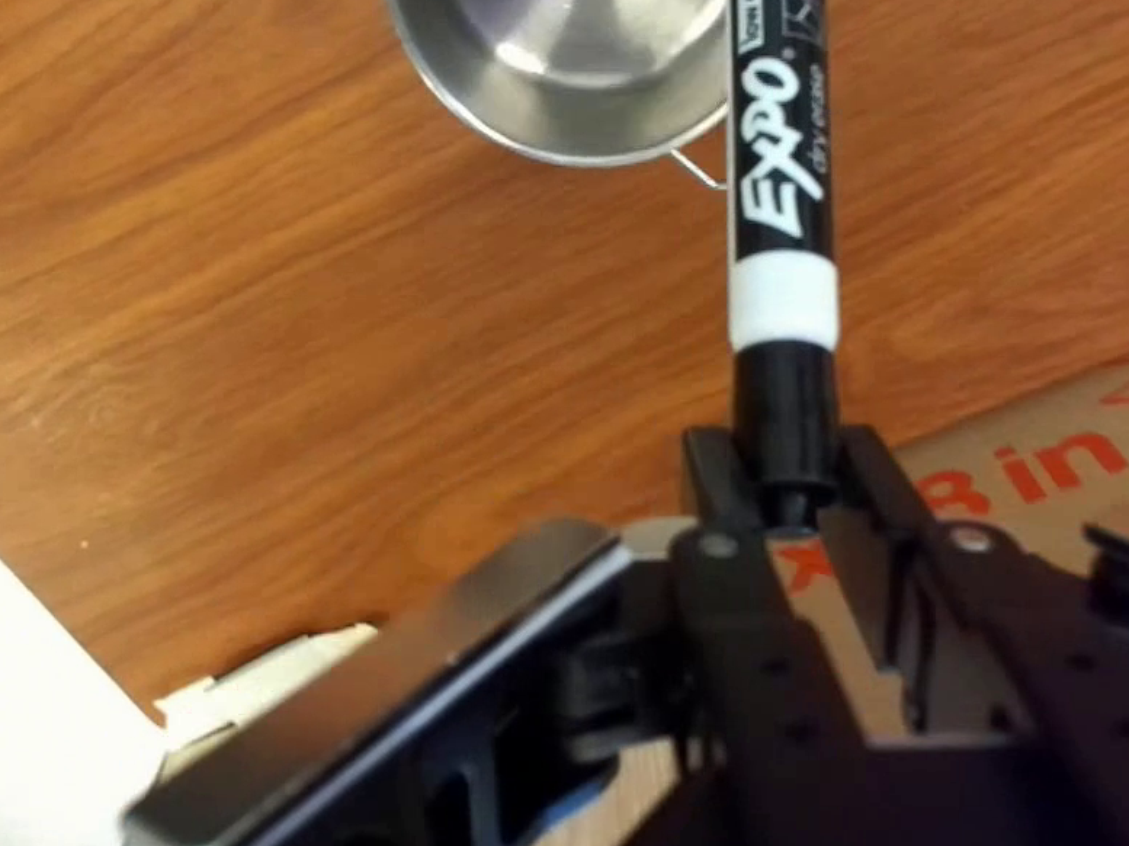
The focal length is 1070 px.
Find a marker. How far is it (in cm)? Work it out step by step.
Position in the image: (781, 262)
Edge pixels: (730, 194), (829, 192)
Span in the image = √((829 - 730)² + (194 - 192)²) = 99 px
Real span ≈ 1.6 cm
Distance from the camera = focal length × real span / span in the image = 1070 × 1.6 / 99 = 17.3 cm
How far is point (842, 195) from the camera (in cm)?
34.3
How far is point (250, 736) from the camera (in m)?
0.096
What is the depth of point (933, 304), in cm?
36.1
